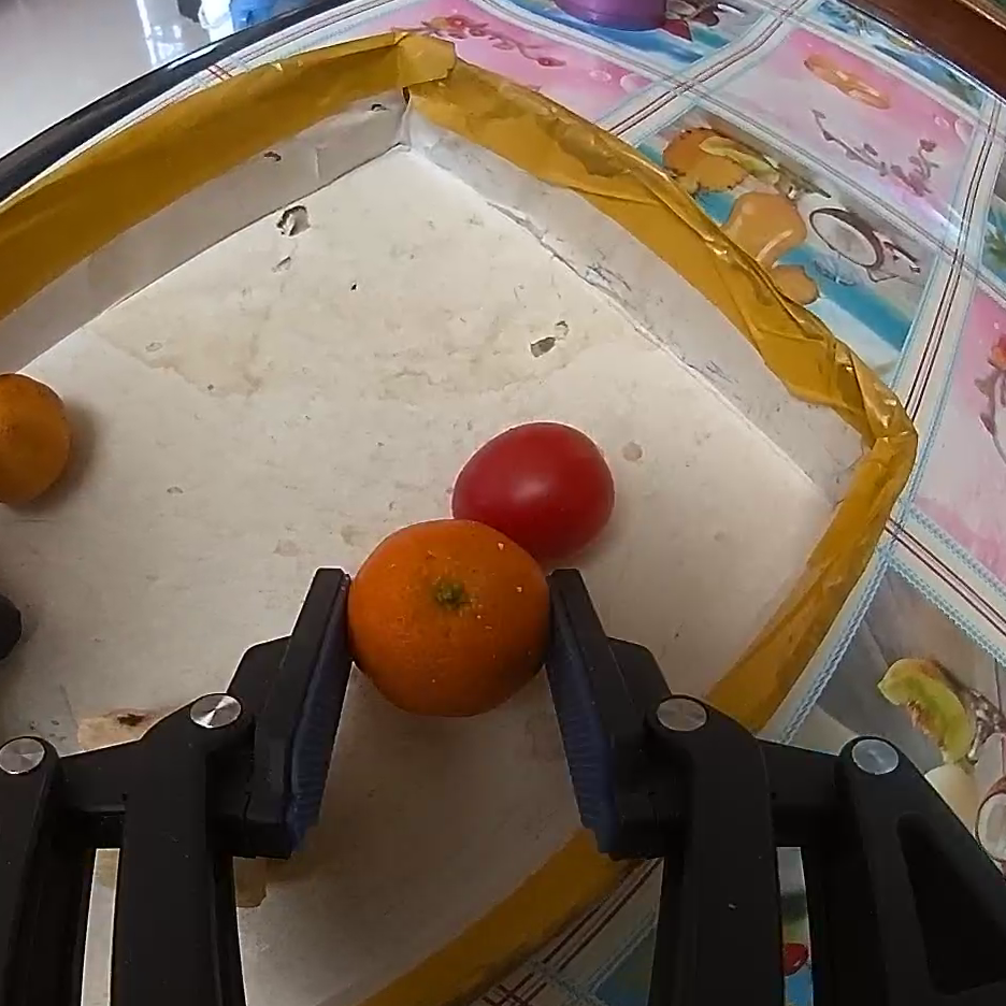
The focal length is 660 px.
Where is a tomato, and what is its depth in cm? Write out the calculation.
Location: (537, 482)
Opposite edges: (476, 452), (608, 521)
Size in pixels = √((608 − 476)² + (521 − 452)²) = 149 px
Physical size ≈ 3.0 cm
Depth = focal length × physical size ÷ size in pixels = 660 × 3.0 ÷ 149 = 13.3 cm
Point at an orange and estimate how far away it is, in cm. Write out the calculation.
Location: (447, 603)
Opposite edges: (347, 618), (548, 618)
Size in pixels = 548 − 347 = 201 px
Physical size ≈ 3.3 cm
Depth = focal length × physical size ÷ size in pixels = 660 × 3.3 ÷ 201 = 10.8 cm
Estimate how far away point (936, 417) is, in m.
0.168
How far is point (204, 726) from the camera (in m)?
0.075
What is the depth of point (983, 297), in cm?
19.9
